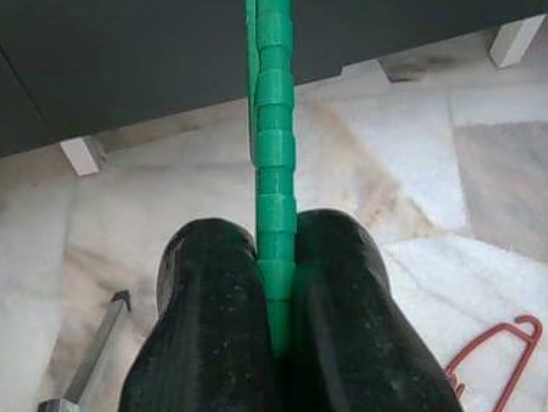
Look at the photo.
Which of the spot at [413, 190] and the spot at [213, 330] is at the greater distance from the camera?
I think the spot at [413, 190].

Range to the spot at [201, 132]?
95.1 centimetres.

distance from camera to the spot at [154, 145]?
Estimated at 94.2 centimetres.

Tell me the distance from the viewpoint to the spot at [494, 114].
I'd say 96.1 centimetres.

Tell me the distance between the spot at [154, 145] and the spot at [201, 132].
It comes to 8.1 centimetres.

